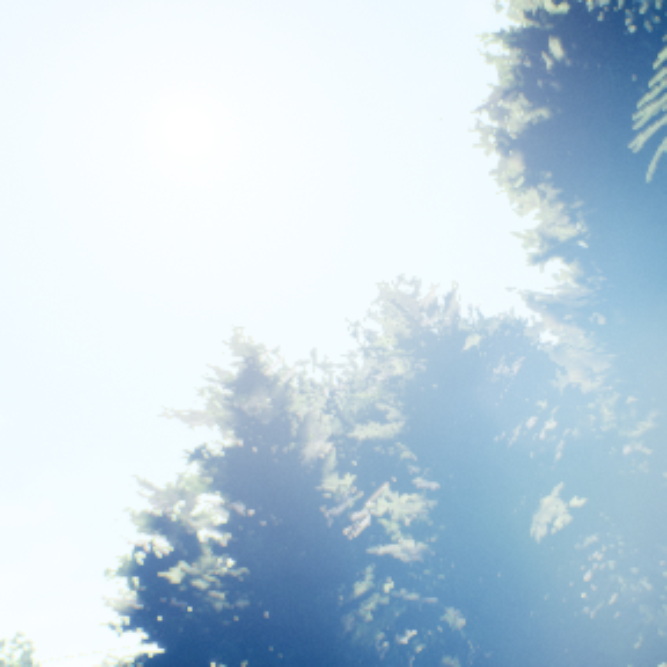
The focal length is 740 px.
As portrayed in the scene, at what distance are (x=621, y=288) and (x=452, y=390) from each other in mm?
4665

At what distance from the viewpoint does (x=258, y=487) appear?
1689 centimetres

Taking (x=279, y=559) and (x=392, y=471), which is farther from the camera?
(x=392, y=471)

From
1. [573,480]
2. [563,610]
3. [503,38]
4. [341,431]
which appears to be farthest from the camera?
[341,431]

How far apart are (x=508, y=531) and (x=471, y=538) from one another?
0.65 meters

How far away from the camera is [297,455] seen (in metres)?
17.1

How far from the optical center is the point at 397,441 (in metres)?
13.7

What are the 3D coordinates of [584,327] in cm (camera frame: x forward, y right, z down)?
(1083, 386, -8)

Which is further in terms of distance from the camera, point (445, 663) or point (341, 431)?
point (341, 431)

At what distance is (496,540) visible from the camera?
1238 centimetres

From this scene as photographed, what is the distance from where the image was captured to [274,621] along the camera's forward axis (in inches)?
610

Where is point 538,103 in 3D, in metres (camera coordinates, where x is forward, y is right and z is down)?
(12.39, 3.58, -4.00)

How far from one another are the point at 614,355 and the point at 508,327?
25708mm

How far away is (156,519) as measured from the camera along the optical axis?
20.1 metres

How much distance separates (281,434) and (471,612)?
668 cm

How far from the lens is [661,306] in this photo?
976 cm

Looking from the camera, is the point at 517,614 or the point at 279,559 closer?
the point at 517,614

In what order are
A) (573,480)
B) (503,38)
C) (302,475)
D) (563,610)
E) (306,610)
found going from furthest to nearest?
(302,475) > (306,610) > (503,38) > (563,610) > (573,480)

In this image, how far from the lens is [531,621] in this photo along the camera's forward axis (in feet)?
36.9

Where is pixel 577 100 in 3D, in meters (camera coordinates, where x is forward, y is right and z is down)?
(11.97, 4.15, -3.94)

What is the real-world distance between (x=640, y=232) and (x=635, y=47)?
374cm

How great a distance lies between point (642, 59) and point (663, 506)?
24.3ft

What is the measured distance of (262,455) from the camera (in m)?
17.3
